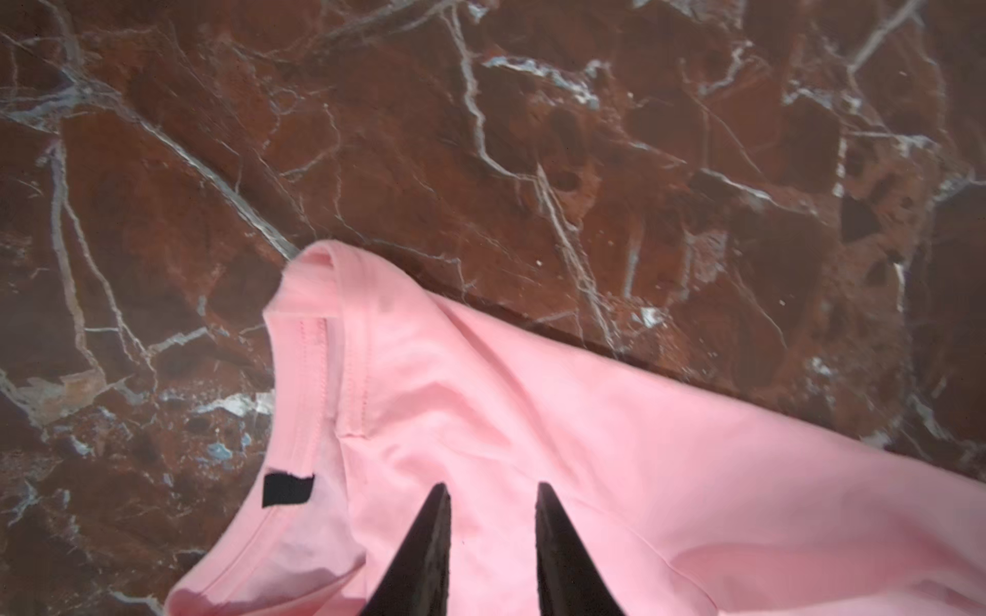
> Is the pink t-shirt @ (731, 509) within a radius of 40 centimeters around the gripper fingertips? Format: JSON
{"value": true}
